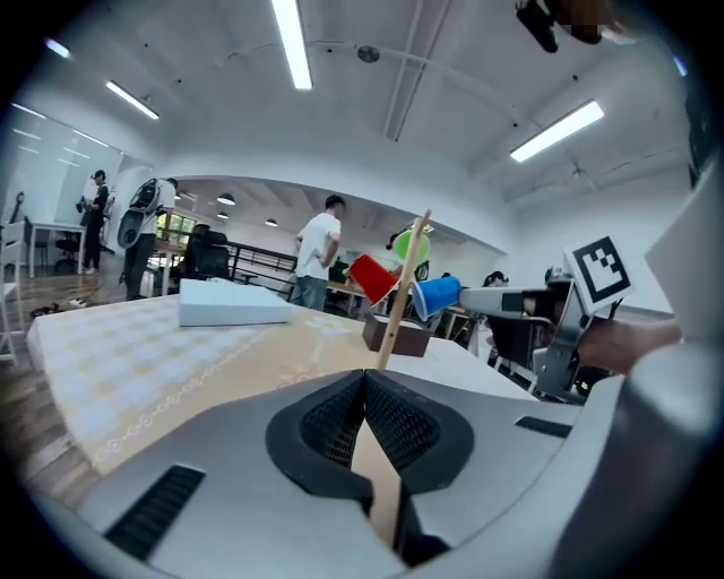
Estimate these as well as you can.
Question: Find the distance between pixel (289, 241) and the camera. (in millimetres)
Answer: 4524 mm

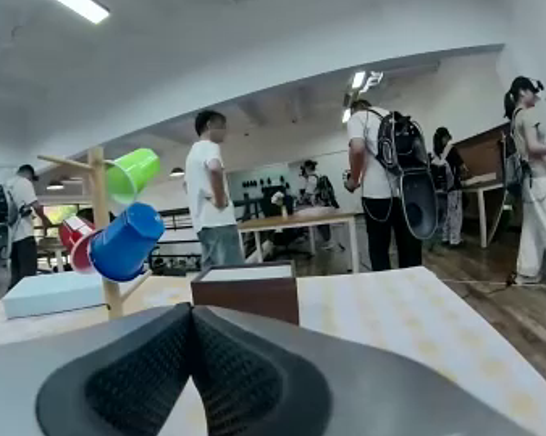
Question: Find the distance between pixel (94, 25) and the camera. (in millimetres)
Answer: 2192 mm

